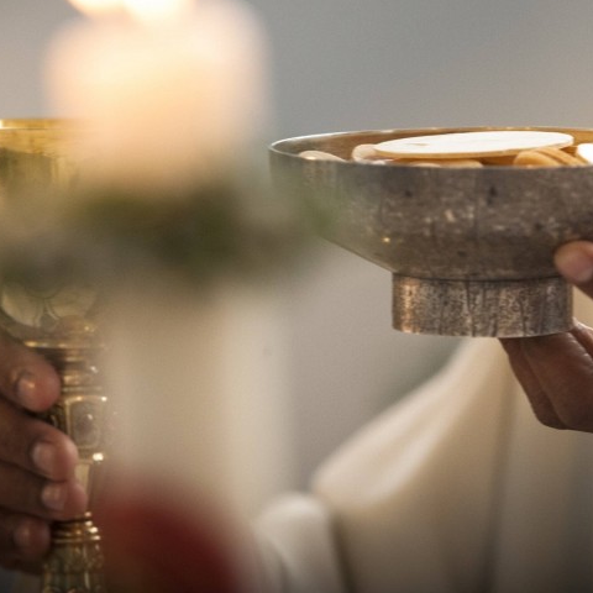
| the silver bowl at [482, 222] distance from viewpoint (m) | 0.574 |
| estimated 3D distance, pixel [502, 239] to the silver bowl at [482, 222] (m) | 0.010 |
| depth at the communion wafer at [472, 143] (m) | 0.611 |
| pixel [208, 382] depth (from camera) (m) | 0.616 |
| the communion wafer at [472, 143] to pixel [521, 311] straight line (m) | 0.063 |
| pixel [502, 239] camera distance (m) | 0.579 |
